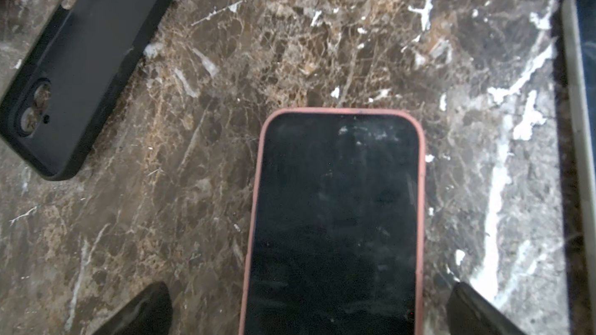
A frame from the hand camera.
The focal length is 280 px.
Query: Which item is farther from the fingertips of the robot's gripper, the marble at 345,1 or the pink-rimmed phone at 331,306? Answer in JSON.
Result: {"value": "marble"}
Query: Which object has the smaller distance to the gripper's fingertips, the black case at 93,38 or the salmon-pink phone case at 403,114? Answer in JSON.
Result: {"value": "salmon-pink phone case"}
